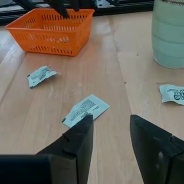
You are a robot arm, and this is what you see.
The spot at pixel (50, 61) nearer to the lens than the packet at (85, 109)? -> nope
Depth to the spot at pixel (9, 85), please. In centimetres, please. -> 27.9 centimetres
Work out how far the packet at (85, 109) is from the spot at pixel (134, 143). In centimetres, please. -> 13.0 centimetres
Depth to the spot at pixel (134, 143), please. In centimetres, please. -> 9.5 centimetres
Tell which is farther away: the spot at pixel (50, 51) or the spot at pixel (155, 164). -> the spot at pixel (50, 51)
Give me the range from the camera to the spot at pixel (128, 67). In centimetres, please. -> 28.3 centimetres
